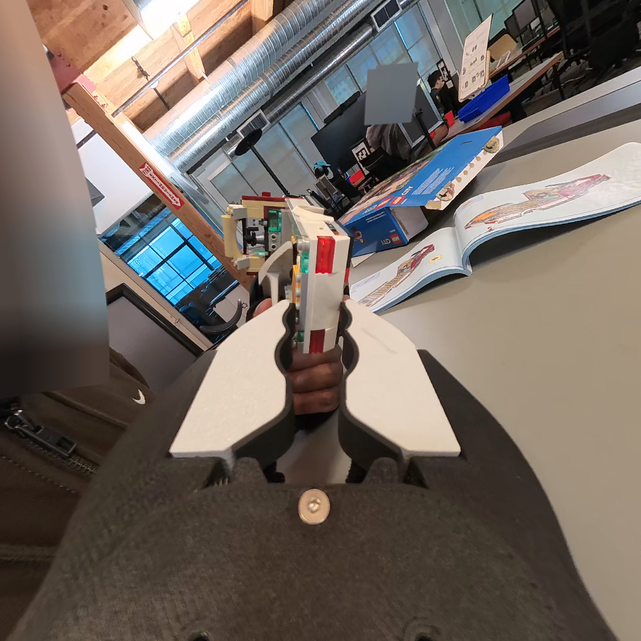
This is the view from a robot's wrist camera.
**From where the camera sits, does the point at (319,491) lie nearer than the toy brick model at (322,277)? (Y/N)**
Y

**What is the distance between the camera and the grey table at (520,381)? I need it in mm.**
171

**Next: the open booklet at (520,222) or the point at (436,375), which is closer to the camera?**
point at (436,375)

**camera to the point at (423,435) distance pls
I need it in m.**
0.067

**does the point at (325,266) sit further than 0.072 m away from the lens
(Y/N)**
Y

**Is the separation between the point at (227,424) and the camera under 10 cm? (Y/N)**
Y

